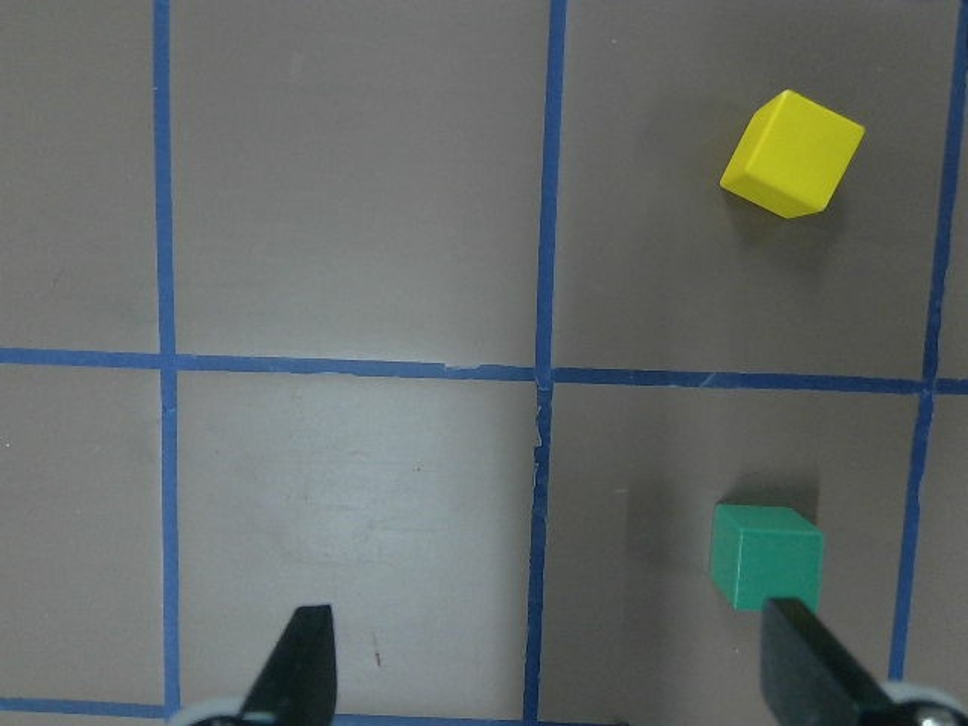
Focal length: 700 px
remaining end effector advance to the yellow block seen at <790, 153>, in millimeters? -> 239 millimeters
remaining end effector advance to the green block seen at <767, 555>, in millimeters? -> 237 millimeters
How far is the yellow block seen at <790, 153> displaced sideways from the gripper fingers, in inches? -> 6 inches right
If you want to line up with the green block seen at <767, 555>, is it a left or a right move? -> right
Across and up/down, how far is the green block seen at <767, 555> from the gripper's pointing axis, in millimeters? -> 146 millimeters right, then 79 millimeters down
